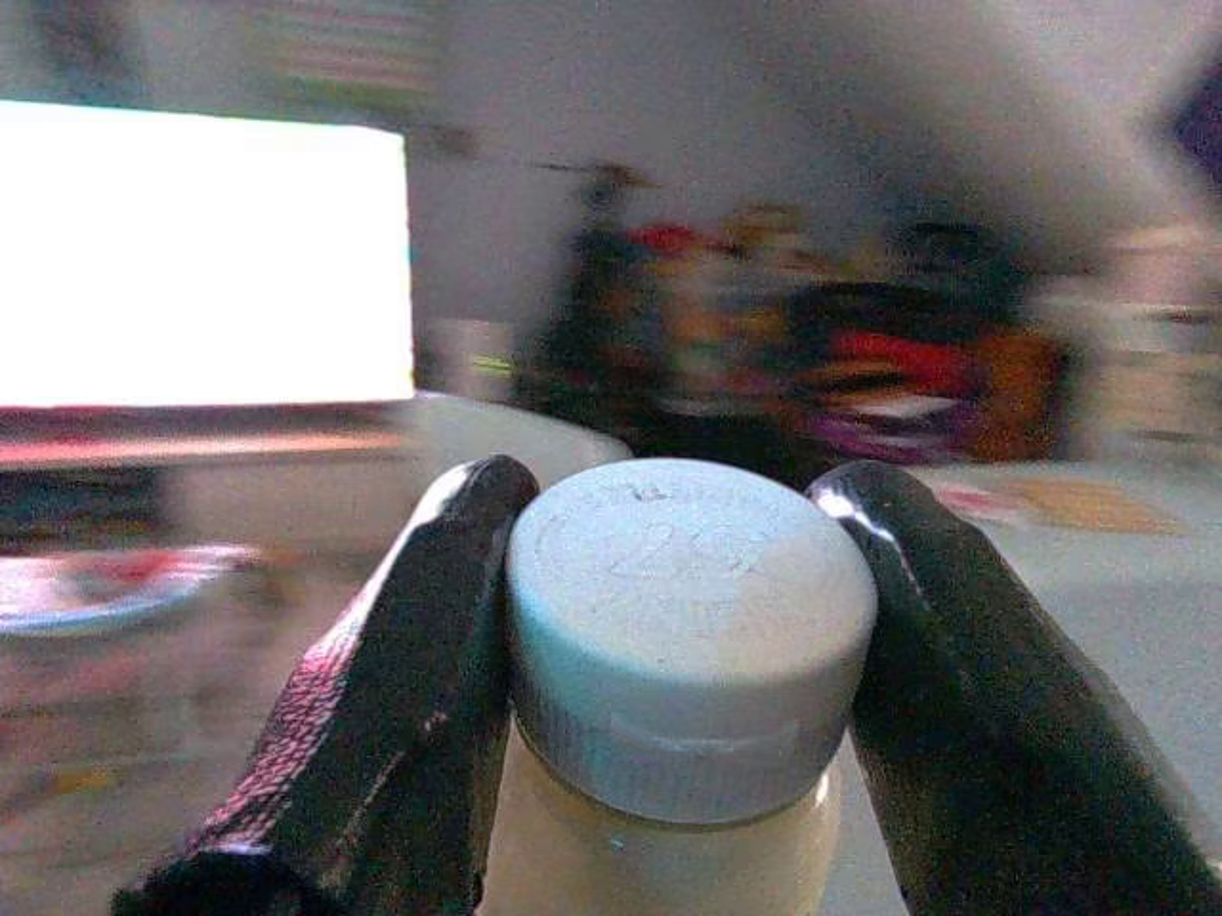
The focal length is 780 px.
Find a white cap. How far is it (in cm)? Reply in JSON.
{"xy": [694, 605], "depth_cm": 6.9}
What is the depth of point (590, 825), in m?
0.07
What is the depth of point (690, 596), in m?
0.07
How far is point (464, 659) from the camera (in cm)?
6.1
